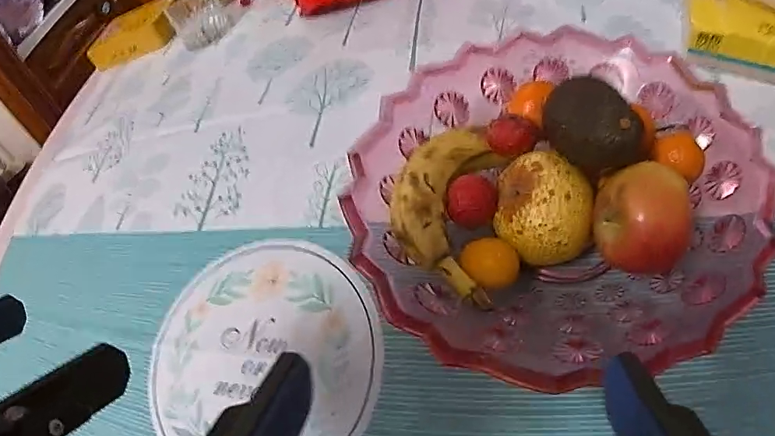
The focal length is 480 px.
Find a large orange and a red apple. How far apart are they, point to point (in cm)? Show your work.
Large orange: pixel (674, 150), depth ≈ 28.3 cm
Red apple: pixel (643, 217), depth ≈ 24.7 cm
Gap in the image plane ≈ 5.9 cm
Depth gap = 28.3 − 24.7 = 3.6 cm
Total distance = √(gap in the image plane² + depth gap²) = √(5.9² + 3.6²) = 6.9 cm
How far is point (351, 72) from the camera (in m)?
0.47
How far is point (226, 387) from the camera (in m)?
0.31
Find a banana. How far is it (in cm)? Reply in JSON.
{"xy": [418, 220], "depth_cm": 27.9}
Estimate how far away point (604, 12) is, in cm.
46.8
